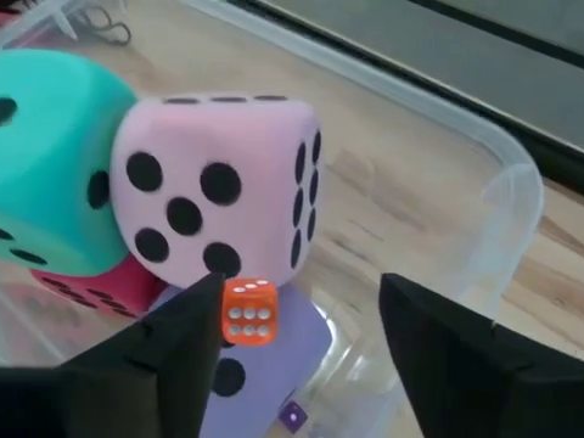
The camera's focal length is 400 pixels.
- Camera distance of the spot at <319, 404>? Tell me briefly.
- Estimated at 9.8 inches.
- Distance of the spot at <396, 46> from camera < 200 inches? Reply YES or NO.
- YES
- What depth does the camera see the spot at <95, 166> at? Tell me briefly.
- That's 6.1 inches.
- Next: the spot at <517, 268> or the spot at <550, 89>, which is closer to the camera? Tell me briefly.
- The spot at <517, 268>, I think.
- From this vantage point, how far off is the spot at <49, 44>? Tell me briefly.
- The camera is 16.1 inches from the spot at <49, 44>.
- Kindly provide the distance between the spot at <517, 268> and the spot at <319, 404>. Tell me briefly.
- Roughly 6.8 inches in a straight line.
